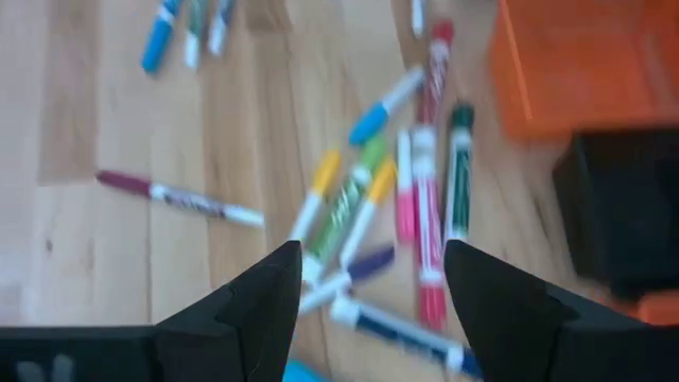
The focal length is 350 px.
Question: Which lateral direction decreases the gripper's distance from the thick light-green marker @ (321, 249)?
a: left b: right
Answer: a

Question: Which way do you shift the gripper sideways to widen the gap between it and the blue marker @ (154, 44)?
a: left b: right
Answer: b

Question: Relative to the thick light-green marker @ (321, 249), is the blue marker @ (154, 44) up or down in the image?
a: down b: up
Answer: b

